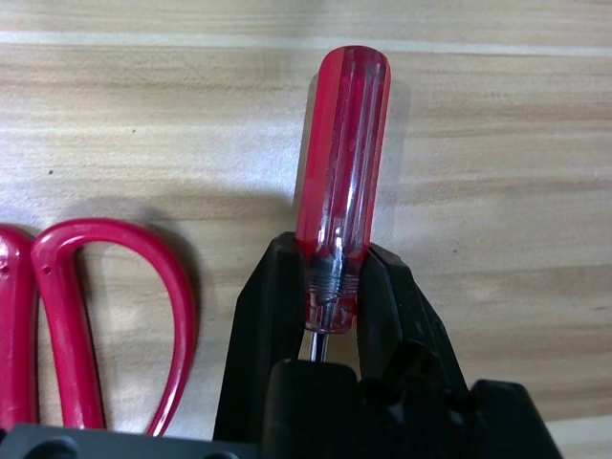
depth to point (459, 188) (centimeters) = 12
the red-handled screwdriver near (343, 172) z distance from camera (centimeters) = 10
distance between point (562, 431) and point (34, 53) (centimeters) = 20
red-handled scissors visible = yes
